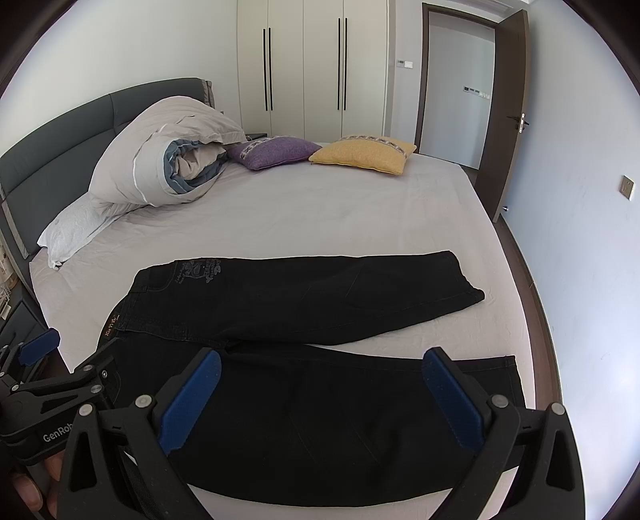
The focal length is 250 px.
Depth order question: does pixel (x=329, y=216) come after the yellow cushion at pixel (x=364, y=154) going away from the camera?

no

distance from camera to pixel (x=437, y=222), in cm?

In camera coordinates, pixel (x=437, y=222) has a depth of 74.1 centimeters.

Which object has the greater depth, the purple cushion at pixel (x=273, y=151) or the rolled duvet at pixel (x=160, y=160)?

From the camera's viewpoint, the farther of the purple cushion at pixel (x=273, y=151) and the rolled duvet at pixel (x=160, y=160) is the purple cushion.

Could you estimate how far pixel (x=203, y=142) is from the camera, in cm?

In this image, the depth of pixel (x=203, y=142) is roughly 95.1 centimeters.

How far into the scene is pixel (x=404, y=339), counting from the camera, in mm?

Pixel (x=404, y=339) is at a depth of 405 millimeters.

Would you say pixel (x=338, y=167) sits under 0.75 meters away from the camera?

no

